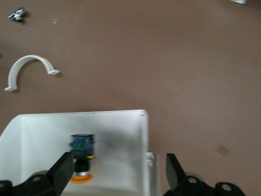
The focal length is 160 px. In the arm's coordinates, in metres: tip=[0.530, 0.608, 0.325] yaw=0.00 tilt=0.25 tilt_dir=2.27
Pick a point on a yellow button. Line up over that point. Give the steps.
Yellow button: pixel (82, 153)
Where the gripper would land: (136, 136)
Offset right in the picture ≈ -0.091 m
Offset up in the picture ≈ -0.027 m
Picture right, in the arm's axes = (cos(yaw), sin(yaw)) = (cos(0.00), sin(0.00)) = (1.000, 0.000)
Picture up, in the arm's axes = (-sin(yaw), cos(yaw)) = (0.000, 1.000)
Move = offset right × picture right + offset up × picture up = -0.091 × (1.000, 0.000) + (-0.027) × (0.000, 1.000) = (-0.091, -0.027) m
Target = tip + move = (0.530, 0.608) + (-0.091, -0.027) = (0.439, 0.581) m
Length of the move = √((-0.091)² + (-0.027)²) = 0.095 m
Lined up before moving (within 0.02 m)? 0.095 ≥ 0.02, so no
